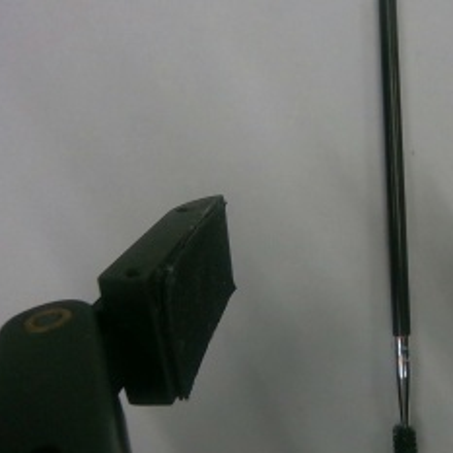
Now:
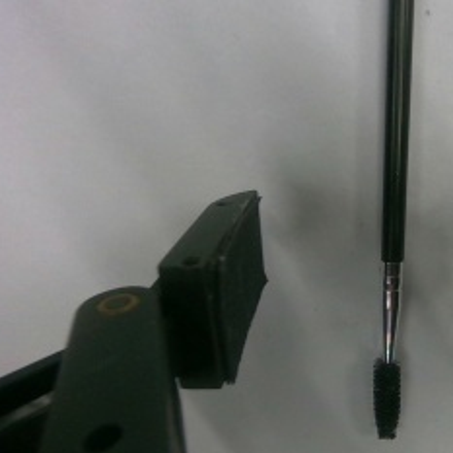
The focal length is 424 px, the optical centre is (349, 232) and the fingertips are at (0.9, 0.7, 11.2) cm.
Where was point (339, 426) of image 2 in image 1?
out of view
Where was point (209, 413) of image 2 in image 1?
out of view
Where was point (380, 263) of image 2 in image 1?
[390, 337]
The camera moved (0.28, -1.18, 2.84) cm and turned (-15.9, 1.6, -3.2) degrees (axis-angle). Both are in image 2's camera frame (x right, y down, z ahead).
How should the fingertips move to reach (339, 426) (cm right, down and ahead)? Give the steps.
Match in image 1: out of view, so can't triangulate
Depth by eye ~ 12.7 cm
Right of the camera = (x - centre x) * depth / focal length = (339 - 349) * 12.7 / 424 = -0.3 cm
Down from the camera = (y - centre y) * depth / focal length = (426 - 232) * 12.7 / 424 = 5.8 cm
Offset = (right, down, depth) - fingertips = (-0.3, 5.8, 12.7) - (0.9, 0.7, 11.2) = (-1.2, 5.1, 1.5) cm
Between the fingers? no
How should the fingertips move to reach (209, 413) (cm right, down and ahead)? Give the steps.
Match in image 1: out of view, so can't triangulate
Depth by eye ~ 12.9 cm
Right of the camera = (x - centre x) * depth / focal length = (209 - 349) * 12.9 / 424 = -4.3 cm
Down from the camera = (y - centre y) * depth / focal length = (413 - 232) * 12.9 / 424 = 5.5 cm
Offset = (right, down, depth) - fingertips = (-4.3, 5.5, 12.9) - (0.9, 0.7, 11.2) = (-5.2, 4.8, 1.7) cm
Between the fingers? no
